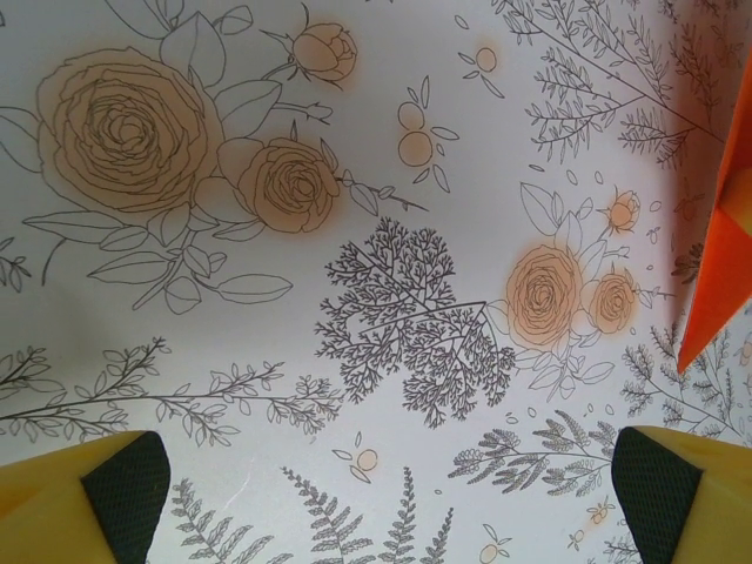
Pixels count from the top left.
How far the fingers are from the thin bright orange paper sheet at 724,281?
about 18.7 cm

